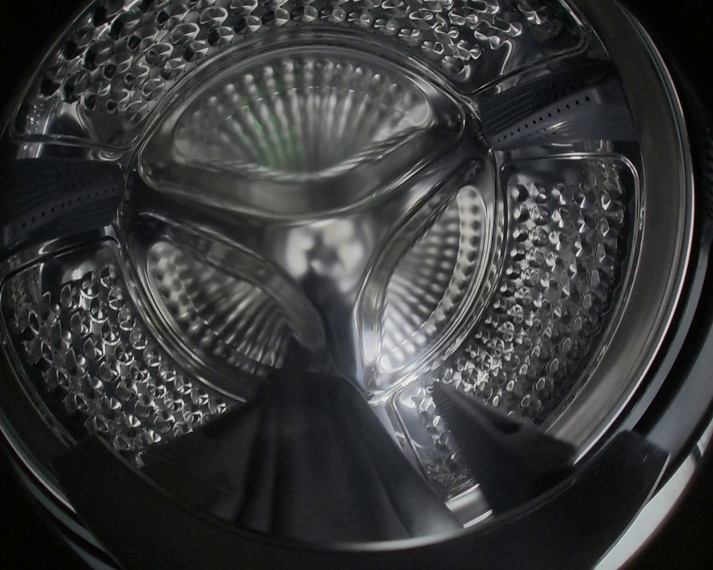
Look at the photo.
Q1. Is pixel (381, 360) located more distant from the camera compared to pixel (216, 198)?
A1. yes

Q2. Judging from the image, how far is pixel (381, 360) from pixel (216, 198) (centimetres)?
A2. 27.8

